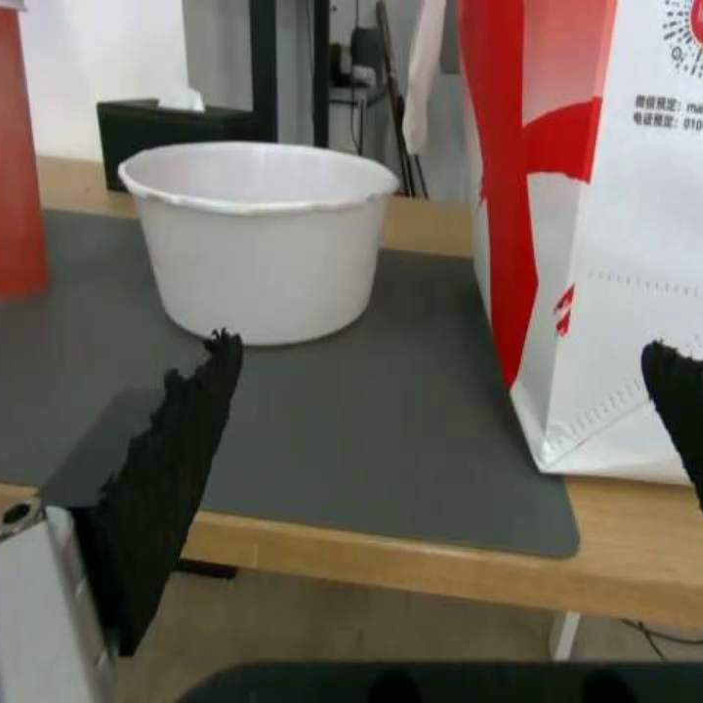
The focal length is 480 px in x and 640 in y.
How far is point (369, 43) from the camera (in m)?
2.43
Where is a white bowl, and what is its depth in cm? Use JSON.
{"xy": [261, 230], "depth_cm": 33.5}
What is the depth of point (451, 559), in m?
0.25
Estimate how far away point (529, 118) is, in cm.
26.6
